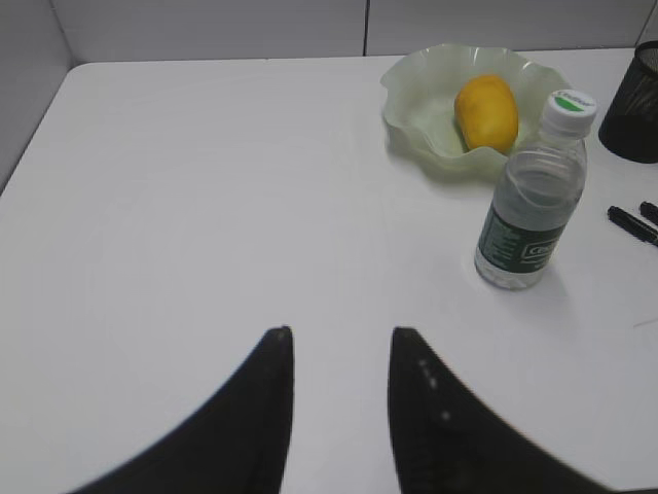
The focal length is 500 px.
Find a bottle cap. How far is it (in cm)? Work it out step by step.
Position in the image: (570, 108)
Edge pixels: (562, 136), (575, 90)
Apparent size = √((575 − 562)² + (136 − 90)²) = 48 px
Physical size ≈ 3.2 cm
Distance from the camera = focal length × physical size / apparent size = 500 × 3.2 / 48 = 33.3 cm
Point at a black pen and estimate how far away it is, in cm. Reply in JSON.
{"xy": [635, 226], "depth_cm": 47.3}
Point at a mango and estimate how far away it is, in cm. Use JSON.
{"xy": [485, 105], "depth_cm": 52.8}
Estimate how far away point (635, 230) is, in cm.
47.3
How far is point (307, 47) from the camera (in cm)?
68.6
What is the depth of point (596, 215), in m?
0.49
